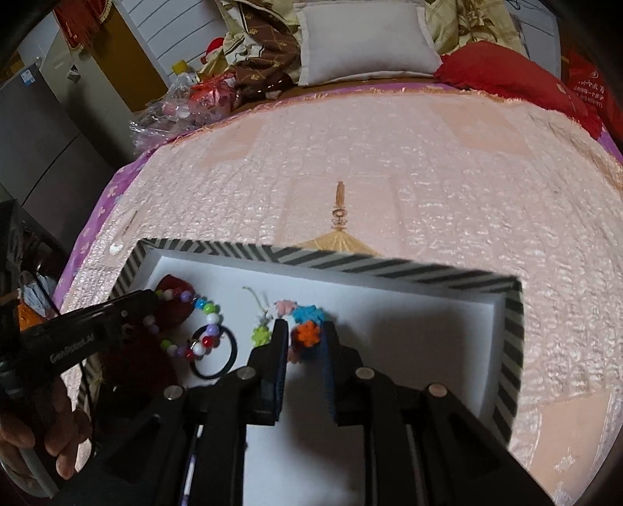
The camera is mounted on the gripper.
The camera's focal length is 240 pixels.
<question>Could you estimate how far the point at (369, 206) is from the camera? Roughly is fine.</question>
<answer>0.19 meters</answer>
<question>Hey, which is nearer the camera, the point at (459, 101) or the point at (231, 381)?</question>
<answer>the point at (231, 381)</answer>
<question>In this picture, how far from the camera is the point at (180, 380)? Roughly is fine.</question>
<answer>0.16 meters</answer>
<question>Which lies at a shorter distance from the camera: the point at (305, 231) or the point at (326, 431)?</question>
<answer>the point at (326, 431)</answer>
<question>Report the depth value at the point at (474, 153). Roughly is fine.</question>
<answer>0.18 meters</answer>
<question>Using depth, how far is the point at (474, 153) from the point at (459, 101)? Roughly is fine.</question>
<answer>0.14 meters</answer>
